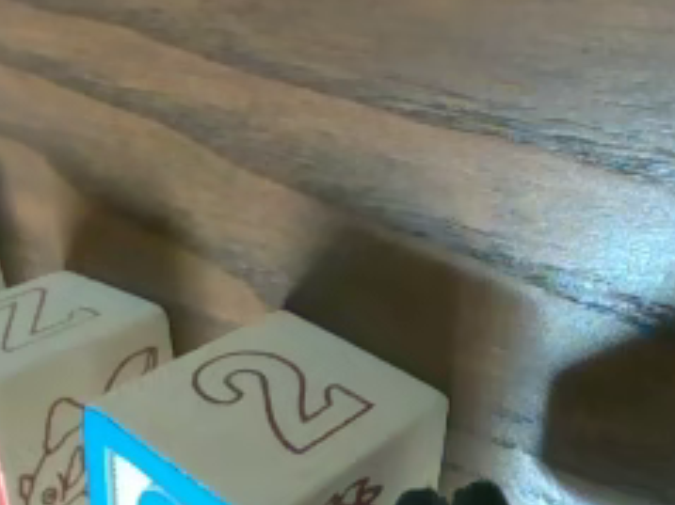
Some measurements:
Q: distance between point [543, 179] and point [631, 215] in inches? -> approx 0.4 inches
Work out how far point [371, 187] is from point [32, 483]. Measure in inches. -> Approximately 2.6 inches.
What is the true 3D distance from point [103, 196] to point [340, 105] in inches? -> ~2.2 inches
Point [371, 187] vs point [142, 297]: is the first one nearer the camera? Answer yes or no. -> yes
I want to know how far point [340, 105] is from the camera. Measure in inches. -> Its depth is about 4.2 inches.
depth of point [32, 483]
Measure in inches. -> Roughly 5.2 inches.
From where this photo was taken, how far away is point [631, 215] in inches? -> Close to 3.3 inches.
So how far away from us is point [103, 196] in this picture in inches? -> Estimated at 5.8 inches.
